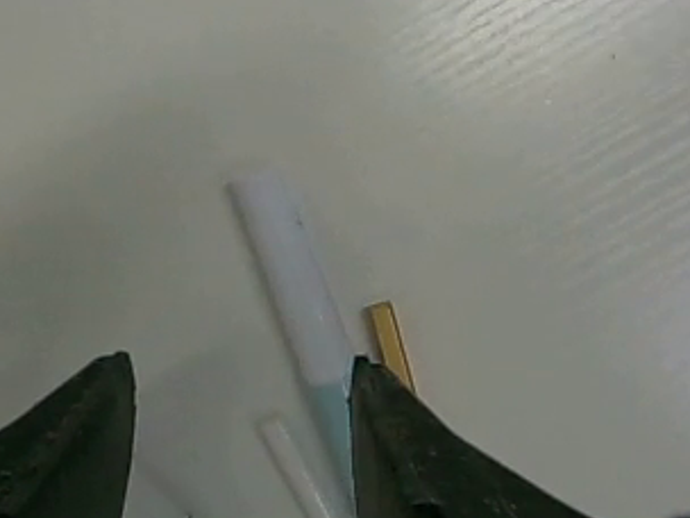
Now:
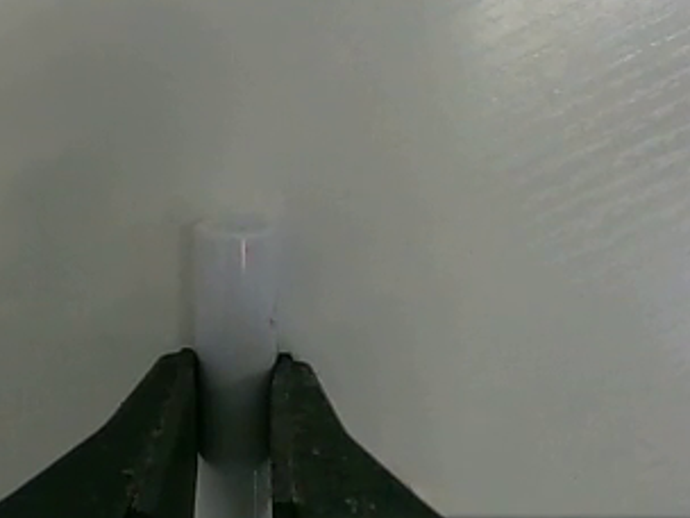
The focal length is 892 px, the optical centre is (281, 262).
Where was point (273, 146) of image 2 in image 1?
[287, 69]
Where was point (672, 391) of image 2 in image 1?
[555, 217]
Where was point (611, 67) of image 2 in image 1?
[495, 6]
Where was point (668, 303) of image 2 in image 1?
[545, 157]
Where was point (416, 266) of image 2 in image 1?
[382, 143]
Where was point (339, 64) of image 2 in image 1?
[326, 14]
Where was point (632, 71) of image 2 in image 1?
[507, 8]
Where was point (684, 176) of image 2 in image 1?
[546, 72]
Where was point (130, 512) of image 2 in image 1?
on the gripper
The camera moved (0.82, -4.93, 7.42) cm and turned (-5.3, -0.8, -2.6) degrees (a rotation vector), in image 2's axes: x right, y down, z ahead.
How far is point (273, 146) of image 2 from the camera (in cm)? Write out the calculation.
In image 1: (287, 69)
Lens distortion: small
With the camera's turn undone = (287, 69) rotated by (5.3, 0.8, 2.6) degrees = (311, -19)
Disparity in y = -19 - 146 = -165 px
Pixels from centre = -19 - 262 = -281 px
Depth = (focal length * move down - pixels from centre * move ahead) / disparity = (892 * (-4.93) - (-281) * 7.42) / (-165) = (-4397.56 - (-2085.02)) / (-165) = -2312.54 / (-165) = 14.0 cm
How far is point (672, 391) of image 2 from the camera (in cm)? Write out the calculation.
In image 1: (555, 217)
Lens distortion: small
With the camera's turn undone = (555, 217) rotated by (5.3, 0.8, 2.6) degrees = (575, 146)
Disparity in y = 146 - 391 = -245 px
Pixels from centre = 146 - 262 = -116 px
Depth = (focal length * move down - pixels from centre * move ahead) / disparity = (892 * (-4.93) - (-116) * 7.42) / (-245) = (-4397.56 - (-860.72)) / (-245) = -3536.84 / (-245) = 14.4 cm
